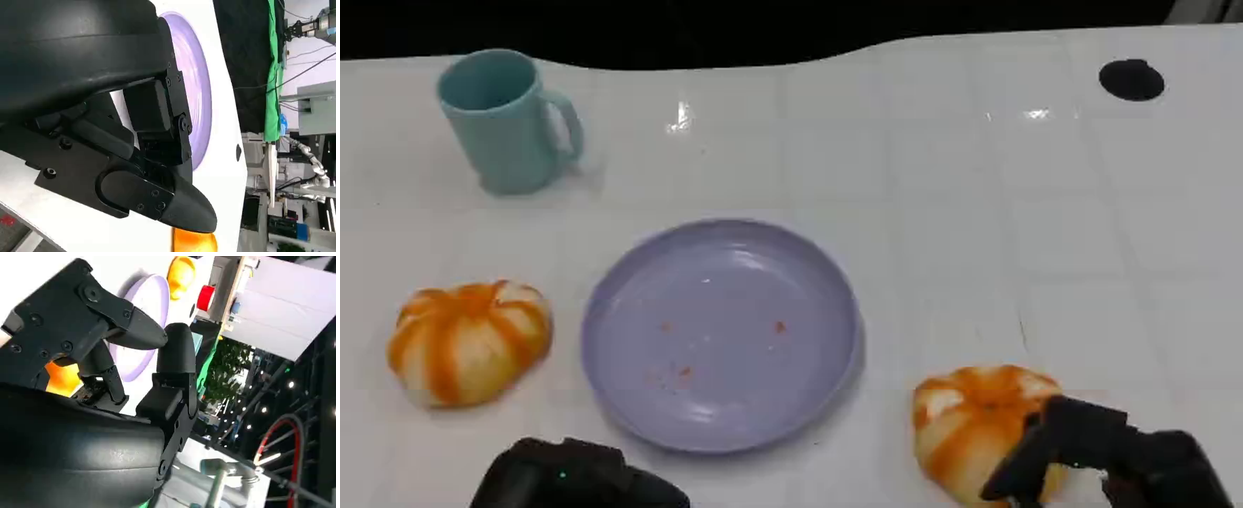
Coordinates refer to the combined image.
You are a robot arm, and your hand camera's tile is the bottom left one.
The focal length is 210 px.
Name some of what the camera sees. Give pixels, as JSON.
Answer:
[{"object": "plate", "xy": [147, 303]}]

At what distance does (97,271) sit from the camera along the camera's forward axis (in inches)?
9.08
